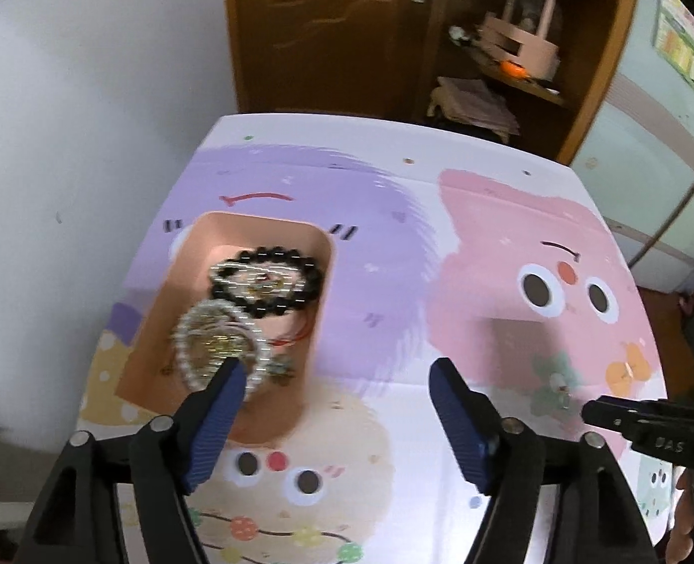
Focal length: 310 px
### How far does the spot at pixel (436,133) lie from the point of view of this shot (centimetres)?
The spot at pixel (436,133) sits about 45.0 centimetres away.

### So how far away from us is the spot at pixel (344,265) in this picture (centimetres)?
About 28.8 centimetres.

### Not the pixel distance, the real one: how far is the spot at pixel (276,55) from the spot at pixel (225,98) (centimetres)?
Looks like 31.1 centimetres.

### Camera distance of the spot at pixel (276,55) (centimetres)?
Looks like 110.5 centimetres.

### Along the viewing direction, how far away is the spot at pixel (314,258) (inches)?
Its depth is about 10.8 inches.

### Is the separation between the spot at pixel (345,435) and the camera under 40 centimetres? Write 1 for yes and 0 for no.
1

